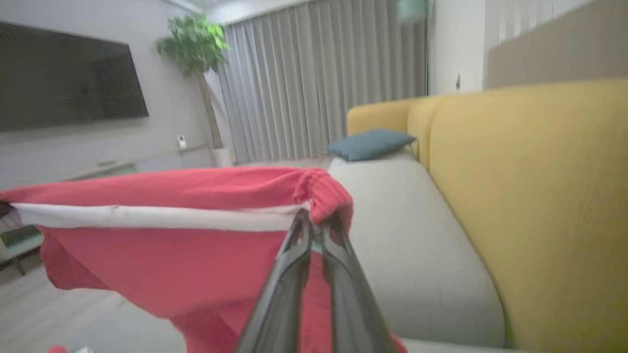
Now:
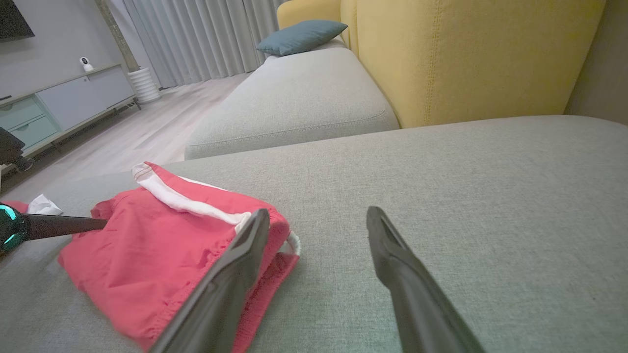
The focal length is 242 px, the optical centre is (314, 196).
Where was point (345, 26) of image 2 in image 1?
[414, 138]
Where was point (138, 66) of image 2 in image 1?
[222, 146]
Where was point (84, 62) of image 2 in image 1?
[180, 138]
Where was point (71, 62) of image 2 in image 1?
[170, 137]
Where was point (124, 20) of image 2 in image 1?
[220, 109]
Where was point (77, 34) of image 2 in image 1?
[181, 116]
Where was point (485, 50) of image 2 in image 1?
out of view
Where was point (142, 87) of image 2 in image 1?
[220, 161]
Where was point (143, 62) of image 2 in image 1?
[227, 142]
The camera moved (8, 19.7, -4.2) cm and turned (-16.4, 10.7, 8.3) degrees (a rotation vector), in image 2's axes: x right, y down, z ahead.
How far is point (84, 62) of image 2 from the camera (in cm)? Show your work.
In image 1: (180, 138)
Lens distortion: too large to triangulate
Depth by eye ~ 235.1 cm
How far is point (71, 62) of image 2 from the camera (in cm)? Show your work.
In image 1: (170, 137)
Lens distortion: too large to triangulate
Depth by eye ~ 226.7 cm
